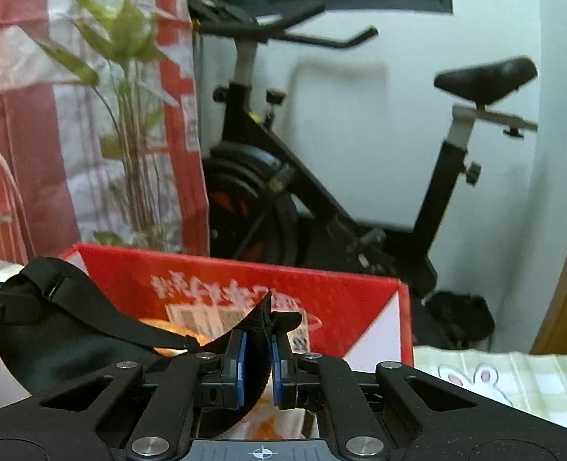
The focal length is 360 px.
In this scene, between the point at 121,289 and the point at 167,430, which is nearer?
the point at 167,430

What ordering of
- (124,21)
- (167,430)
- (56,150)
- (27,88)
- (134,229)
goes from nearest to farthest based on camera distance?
(167,430), (27,88), (56,150), (124,21), (134,229)

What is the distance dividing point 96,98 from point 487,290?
1.252m

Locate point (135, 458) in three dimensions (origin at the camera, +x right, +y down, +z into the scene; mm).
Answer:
(-24, 38, 48)

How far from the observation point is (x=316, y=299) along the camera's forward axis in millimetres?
276

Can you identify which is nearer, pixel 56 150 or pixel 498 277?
pixel 56 150

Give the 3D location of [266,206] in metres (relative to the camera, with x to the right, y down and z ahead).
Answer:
(-0.046, -0.066, 1.011)

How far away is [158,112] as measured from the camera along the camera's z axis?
0.802 m

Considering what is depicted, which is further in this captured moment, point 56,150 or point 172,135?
point 172,135

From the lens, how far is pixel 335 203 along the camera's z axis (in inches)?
37.73

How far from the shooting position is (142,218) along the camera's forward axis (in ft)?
2.707

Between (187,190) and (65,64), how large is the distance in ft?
1.526

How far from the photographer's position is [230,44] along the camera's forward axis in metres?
1.070

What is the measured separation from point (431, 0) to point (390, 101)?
41.4 centimetres

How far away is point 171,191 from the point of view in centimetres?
88.7

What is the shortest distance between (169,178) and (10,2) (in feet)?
1.902

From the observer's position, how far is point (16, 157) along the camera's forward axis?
0.519 m

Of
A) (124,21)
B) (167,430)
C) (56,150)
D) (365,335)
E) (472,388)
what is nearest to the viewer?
(167,430)

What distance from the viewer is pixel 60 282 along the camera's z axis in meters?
0.205

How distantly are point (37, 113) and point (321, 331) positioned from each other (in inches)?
24.63

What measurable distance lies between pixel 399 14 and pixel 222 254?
94.8cm

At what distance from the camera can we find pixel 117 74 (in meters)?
0.677

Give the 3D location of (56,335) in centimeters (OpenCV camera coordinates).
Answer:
(-14.1, 6.4, 18.8)
